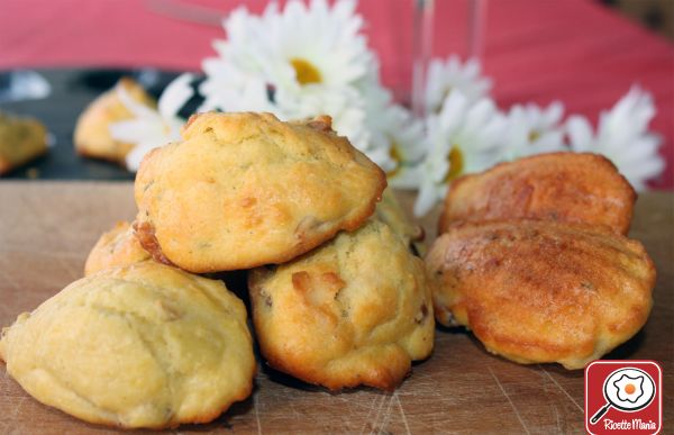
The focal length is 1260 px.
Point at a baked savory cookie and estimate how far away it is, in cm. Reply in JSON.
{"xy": [252, 191], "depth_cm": 34.4}
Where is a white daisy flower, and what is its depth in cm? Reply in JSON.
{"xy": [457, 145], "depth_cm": 50.6}
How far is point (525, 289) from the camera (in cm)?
37.2
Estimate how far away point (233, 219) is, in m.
0.342
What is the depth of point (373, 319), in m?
0.352
